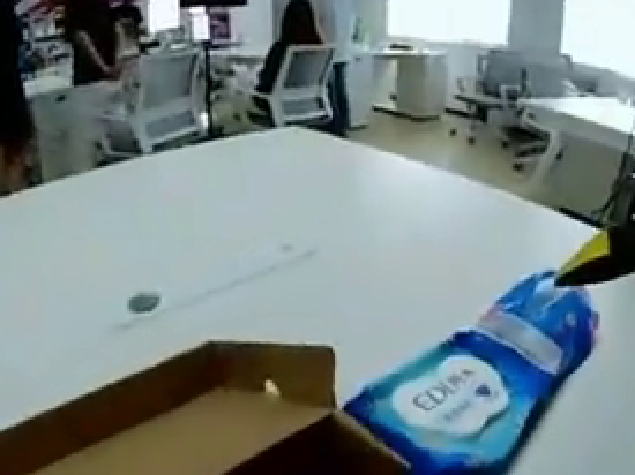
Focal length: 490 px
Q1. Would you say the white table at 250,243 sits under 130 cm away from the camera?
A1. Yes.

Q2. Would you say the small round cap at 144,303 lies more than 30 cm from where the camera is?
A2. Yes.

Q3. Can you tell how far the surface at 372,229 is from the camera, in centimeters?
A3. About 72.9 cm.

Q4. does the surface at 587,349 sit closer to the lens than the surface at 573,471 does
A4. No.

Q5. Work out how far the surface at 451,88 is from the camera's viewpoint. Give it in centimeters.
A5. About 518.9 cm.

